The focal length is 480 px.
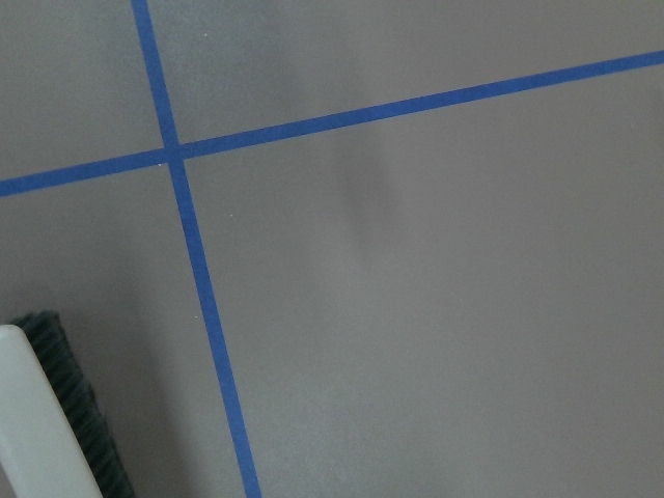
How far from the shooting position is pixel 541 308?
1.144ft

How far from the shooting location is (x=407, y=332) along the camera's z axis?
33.6cm

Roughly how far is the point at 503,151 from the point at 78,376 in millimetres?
322

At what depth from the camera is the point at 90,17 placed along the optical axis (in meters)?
0.309

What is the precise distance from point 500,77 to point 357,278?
179 millimetres

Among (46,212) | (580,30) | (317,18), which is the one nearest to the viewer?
(46,212)

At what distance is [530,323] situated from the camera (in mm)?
347

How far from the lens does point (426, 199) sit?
33.8 centimetres

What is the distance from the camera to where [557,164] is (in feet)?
1.152

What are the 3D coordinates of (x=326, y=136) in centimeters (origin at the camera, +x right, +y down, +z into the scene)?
(-0.5, -7.6, 32.9)

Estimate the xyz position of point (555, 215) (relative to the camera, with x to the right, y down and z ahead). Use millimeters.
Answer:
(162, -24, 351)

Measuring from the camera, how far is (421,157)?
33.8cm

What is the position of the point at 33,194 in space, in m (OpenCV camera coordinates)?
(-0.190, -0.034, 0.304)

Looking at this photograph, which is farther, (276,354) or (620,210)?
(620,210)

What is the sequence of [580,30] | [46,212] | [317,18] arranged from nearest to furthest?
[46,212] < [317,18] < [580,30]

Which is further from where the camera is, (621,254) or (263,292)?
(621,254)

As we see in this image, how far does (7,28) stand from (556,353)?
16.97 inches

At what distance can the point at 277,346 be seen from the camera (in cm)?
32.4

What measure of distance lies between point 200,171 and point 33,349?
0.478 ft

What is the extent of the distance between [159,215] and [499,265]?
9.36 inches

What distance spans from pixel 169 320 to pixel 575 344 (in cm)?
28.8

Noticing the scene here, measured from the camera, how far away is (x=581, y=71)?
13.96 inches

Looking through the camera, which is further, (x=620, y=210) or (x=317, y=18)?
(x=620, y=210)
